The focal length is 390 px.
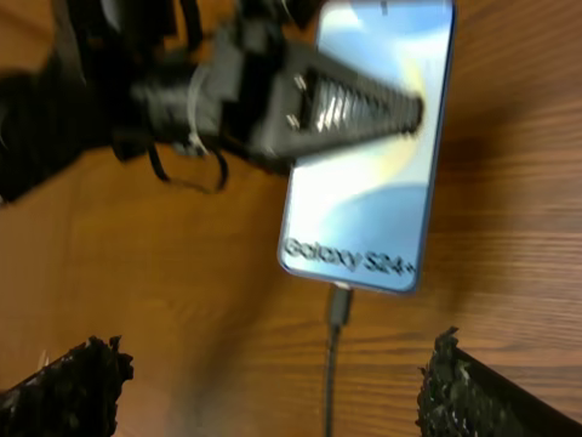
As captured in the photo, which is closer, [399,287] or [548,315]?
[399,287]

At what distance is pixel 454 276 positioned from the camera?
11.92 inches

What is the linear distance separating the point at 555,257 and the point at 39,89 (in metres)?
0.324

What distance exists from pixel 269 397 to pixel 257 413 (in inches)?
0.99

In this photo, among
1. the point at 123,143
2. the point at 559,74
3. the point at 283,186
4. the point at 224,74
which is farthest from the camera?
the point at 283,186

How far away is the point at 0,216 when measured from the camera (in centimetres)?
80.0

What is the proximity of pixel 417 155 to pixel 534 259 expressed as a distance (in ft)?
0.450

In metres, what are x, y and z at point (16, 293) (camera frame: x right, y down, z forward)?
(-0.590, 0.160, 0.816)

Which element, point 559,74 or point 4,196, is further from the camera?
point 559,74

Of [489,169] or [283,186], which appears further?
[283,186]

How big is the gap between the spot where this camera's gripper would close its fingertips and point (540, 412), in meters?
0.054

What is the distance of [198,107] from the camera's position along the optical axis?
7.69 inches

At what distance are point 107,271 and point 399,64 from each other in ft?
2.186

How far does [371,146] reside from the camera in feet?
0.672

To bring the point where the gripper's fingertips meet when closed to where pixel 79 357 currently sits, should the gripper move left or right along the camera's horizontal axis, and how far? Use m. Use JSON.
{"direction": "left", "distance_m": 0.039}

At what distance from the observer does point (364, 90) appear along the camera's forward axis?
0.630ft

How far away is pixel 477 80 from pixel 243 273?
1.002ft

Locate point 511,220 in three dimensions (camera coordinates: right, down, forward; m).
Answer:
(0.156, 0.001, 0.284)

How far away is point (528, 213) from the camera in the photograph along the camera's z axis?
0.911 feet

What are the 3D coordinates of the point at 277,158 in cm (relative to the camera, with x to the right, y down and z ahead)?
(-0.7, -3.1, 20.5)

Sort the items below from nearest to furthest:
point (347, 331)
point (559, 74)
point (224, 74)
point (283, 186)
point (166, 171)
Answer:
1. point (224, 74)
2. point (559, 74)
3. point (347, 331)
4. point (283, 186)
5. point (166, 171)

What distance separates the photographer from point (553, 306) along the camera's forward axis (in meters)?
0.258

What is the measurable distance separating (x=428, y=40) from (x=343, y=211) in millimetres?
96

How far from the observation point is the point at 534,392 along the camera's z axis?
0.256 metres

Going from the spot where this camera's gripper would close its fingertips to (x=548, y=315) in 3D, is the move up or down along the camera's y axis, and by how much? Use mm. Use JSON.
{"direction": "down", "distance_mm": 28}

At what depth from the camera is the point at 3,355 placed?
79.7 centimetres

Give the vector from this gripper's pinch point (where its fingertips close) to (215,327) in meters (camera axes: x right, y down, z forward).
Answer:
(-0.089, 0.098, 0.382)
